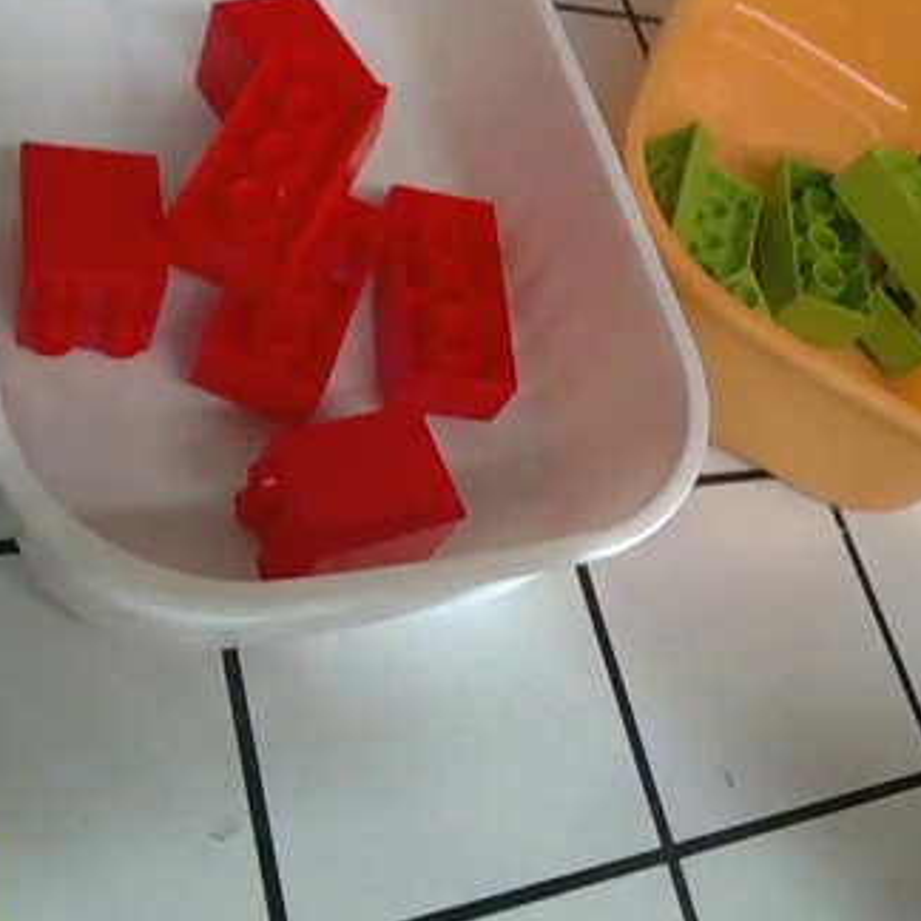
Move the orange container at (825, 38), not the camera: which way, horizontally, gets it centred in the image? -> Left.
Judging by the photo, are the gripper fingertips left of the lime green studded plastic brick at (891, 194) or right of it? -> Left.
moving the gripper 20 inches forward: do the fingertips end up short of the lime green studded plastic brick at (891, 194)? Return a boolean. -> False
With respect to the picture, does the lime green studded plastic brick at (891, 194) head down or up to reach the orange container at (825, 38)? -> Up.
